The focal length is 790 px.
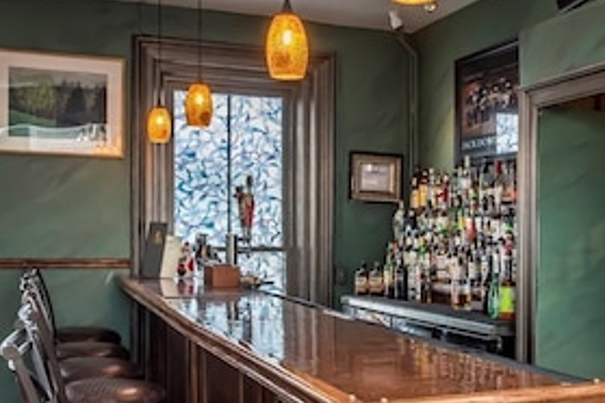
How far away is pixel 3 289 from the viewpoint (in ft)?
16.3

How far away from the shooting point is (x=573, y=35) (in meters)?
3.47

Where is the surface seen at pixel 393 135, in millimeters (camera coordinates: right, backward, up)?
(680, -5836, 487)

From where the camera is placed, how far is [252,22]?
18.2 feet

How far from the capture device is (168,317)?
305 centimetres

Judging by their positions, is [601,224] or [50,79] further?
[50,79]

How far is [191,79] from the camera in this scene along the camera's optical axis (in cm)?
543

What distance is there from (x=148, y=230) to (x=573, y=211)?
270 centimetres

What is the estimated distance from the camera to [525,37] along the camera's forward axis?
3.85m

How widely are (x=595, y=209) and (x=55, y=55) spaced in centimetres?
342

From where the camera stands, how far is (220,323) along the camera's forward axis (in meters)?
2.63

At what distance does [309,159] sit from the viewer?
5648 mm

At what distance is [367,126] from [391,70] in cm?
47

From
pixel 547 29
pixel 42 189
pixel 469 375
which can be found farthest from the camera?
pixel 42 189

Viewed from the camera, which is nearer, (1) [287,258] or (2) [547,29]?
(2) [547,29]

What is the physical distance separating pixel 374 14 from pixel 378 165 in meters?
1.08

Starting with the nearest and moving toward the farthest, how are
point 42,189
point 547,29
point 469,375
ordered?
point 469,375, point 547,29, point 42,189

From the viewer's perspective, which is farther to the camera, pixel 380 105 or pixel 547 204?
pixel 380 105

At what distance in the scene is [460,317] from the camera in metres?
4.24

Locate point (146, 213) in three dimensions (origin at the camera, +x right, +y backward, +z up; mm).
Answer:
(-1023, -5271, -83)

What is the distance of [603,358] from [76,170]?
3373mm

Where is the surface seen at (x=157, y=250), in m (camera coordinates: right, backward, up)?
(-0.92, -5.09, -0.32)

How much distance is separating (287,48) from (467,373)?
1.62 meters
